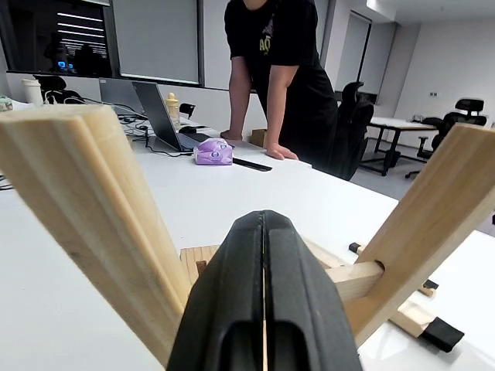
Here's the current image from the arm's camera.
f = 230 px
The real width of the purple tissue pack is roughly 0.086 meters.
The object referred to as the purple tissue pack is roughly 0.126 meters long.
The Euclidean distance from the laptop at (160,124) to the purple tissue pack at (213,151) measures 0.322 meters.
